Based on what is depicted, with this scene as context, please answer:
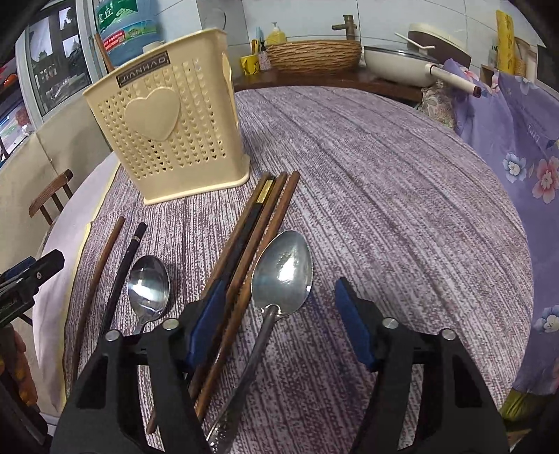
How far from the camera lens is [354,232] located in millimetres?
157

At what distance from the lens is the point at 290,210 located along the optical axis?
0.596 feet

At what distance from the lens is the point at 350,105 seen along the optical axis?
357mm

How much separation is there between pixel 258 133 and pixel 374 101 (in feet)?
0.928

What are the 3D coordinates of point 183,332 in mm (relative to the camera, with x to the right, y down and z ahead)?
(-37, 41, 70)

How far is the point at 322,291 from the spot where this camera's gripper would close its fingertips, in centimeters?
2.7

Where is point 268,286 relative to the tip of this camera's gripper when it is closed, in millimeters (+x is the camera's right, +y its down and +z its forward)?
(-8, 0, -3)

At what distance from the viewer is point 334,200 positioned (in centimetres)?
18.3

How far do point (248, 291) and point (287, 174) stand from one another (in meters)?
0.130

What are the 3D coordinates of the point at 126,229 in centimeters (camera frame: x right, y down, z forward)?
(-17.1, 0.4, 19.7)

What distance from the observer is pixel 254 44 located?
2.670 ft

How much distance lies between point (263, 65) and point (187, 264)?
1.065 m

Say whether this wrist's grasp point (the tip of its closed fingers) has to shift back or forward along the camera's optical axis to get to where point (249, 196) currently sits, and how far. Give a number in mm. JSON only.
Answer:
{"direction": "forward", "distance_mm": 72}

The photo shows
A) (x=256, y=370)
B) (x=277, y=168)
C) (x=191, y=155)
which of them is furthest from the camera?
(x=277, y=168)

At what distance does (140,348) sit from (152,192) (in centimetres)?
19.5

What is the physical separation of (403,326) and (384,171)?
7.04 inches

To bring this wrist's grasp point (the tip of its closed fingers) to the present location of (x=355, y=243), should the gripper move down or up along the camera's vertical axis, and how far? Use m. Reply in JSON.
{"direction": "up", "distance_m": 0.024}

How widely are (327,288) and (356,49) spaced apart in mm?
832

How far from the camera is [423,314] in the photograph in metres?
0.106

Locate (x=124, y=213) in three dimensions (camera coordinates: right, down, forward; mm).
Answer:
(-191, -16, 216)

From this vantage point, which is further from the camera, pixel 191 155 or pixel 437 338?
pixel 191 155

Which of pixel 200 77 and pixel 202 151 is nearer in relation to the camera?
pixel 200 77

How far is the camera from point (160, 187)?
0.206 metres

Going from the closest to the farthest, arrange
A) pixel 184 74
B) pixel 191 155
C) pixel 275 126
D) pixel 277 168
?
pixel 184 74
pixel 191 155
pixel 277 168
pixel 275 126

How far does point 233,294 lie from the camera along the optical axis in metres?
0.133

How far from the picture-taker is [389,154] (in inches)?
8.93

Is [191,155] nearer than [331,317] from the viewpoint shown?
No
